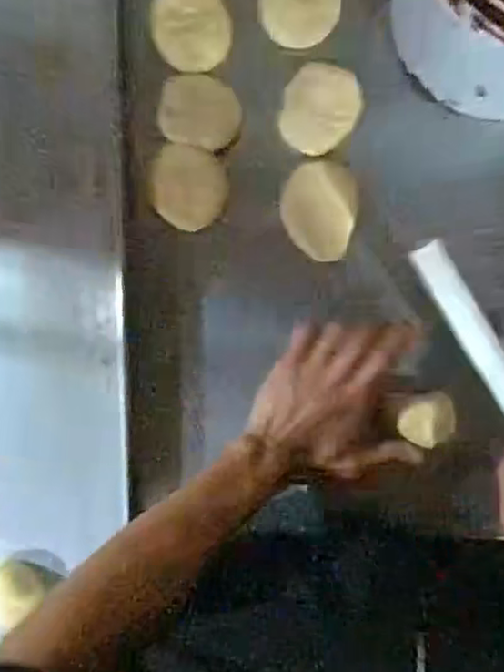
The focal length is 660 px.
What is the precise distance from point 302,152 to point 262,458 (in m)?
0.266

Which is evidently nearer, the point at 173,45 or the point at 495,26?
the point at 495,26

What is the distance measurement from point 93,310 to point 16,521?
20.3 centimetres

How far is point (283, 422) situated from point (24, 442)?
24.4 centimetres

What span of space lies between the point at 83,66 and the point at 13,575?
17.73 inches

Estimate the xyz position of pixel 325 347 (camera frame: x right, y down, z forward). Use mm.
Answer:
(60, 10, 540)

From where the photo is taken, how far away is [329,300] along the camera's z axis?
55.6 centimetres

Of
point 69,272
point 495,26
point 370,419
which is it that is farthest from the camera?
point 69,272

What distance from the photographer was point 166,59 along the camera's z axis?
58.8 centimetres

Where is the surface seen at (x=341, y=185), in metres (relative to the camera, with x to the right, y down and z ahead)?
(0.076, -0.127, 0.573)

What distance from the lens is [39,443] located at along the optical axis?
0.587 meters

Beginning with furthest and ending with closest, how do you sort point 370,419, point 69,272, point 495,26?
point 69,272 → point 370,419 → point 495,26

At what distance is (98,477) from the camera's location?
0.574 meters

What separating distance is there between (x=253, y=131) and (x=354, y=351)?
0.210m

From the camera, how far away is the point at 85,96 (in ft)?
1.885

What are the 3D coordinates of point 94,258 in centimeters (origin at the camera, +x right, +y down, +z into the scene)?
(-13.9, -6.8, 57.9)

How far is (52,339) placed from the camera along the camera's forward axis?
58.5cm

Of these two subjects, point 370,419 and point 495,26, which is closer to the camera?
point 495,26

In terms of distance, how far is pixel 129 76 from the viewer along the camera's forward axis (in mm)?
571

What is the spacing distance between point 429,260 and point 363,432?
0.489 feet

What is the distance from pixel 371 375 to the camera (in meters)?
0.529

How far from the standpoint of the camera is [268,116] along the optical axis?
23.02 inches

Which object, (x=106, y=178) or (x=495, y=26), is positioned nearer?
(x=495, y=26)
